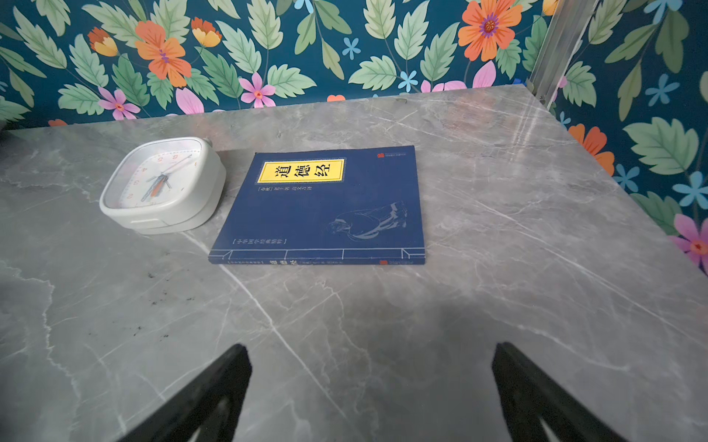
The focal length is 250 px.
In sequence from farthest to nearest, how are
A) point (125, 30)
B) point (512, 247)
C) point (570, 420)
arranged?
point (125, 30) → point (512, 247) → point (570, 420)

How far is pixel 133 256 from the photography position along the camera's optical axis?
227 millimetres

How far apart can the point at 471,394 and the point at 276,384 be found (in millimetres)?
120

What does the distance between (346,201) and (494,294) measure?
0.139 meters

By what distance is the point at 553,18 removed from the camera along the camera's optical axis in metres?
0.333

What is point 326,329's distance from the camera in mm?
175

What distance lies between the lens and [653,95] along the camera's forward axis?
0.270 meters

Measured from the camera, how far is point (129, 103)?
1.329 ft

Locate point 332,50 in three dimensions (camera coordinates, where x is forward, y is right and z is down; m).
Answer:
(0.356, -0.052, -0.221)

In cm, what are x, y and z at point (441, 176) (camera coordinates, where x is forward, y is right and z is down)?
(26.1, 7.7, -3.7)

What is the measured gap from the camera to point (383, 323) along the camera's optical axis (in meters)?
0.174

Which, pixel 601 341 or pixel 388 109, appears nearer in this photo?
pixel 601 341

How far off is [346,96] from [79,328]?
38.0 centimetres

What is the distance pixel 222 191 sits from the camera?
27.4cm

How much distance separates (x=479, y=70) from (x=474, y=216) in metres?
0.263

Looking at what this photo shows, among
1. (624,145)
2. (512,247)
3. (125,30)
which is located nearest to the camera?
(512,247)

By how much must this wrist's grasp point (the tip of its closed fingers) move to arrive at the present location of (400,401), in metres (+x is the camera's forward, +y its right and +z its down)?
(0.053, 0.019, 0.054)

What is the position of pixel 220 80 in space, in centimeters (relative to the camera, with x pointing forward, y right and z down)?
(38.1, -22.9, -19.3)

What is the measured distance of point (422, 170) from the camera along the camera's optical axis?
270mm

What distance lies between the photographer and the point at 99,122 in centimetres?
40.6

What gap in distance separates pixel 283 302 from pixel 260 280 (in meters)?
0.029

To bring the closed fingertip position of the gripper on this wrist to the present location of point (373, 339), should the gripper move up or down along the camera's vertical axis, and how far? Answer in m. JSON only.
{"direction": "down", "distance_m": 0.030}

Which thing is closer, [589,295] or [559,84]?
[589,295]

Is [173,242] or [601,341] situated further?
[173,242]

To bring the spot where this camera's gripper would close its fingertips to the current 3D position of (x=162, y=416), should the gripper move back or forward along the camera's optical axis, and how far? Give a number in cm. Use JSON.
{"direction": "back", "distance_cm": 3.6}

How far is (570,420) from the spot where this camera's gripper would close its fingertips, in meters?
0.060

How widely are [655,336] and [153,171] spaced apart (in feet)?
1.380
